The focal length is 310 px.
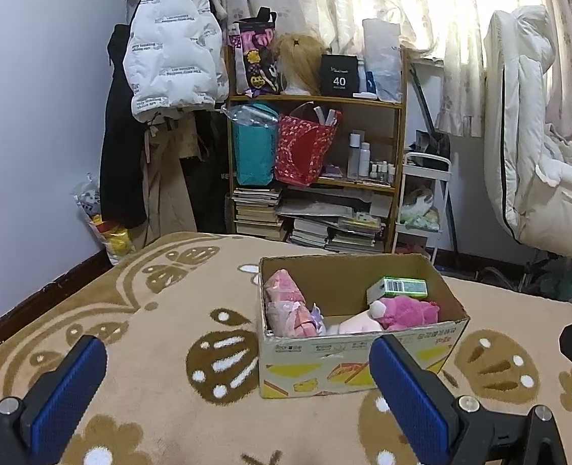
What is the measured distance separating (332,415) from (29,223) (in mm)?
1231

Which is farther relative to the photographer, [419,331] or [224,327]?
[224,327]

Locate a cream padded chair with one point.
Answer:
[547,154]

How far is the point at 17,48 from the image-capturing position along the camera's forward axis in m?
0.68

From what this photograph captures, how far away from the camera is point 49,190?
3.214 feet

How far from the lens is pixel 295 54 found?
3.503ft

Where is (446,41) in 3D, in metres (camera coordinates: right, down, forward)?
(0.693, -0.783, 0.988)

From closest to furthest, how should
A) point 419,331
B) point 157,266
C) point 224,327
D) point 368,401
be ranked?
point 419,331, point 368,401, point 224,327, point 157,266

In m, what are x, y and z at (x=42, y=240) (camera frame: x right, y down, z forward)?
(-0.969, 0.020, 0.975)

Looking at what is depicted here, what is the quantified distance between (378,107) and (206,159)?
79.5cm

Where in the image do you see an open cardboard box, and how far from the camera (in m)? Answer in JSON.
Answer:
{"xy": [359, 363], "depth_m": 0.312}

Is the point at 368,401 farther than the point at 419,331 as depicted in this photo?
Yes

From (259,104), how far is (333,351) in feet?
3.47

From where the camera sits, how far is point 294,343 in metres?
0.28

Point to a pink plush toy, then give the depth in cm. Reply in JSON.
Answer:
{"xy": [407, 312], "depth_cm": 33.4}

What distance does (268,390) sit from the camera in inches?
12.62

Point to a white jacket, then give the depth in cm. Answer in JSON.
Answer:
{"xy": [169, 49], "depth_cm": 83.3}

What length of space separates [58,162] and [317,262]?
1.17 meters

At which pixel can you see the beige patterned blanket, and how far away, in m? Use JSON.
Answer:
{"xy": [161, 352], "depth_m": 0.374}

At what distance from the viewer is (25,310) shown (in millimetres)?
897

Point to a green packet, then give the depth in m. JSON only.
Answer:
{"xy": [397, 287], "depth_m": 0.398}

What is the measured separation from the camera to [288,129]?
1093mm

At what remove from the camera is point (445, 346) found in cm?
32.7
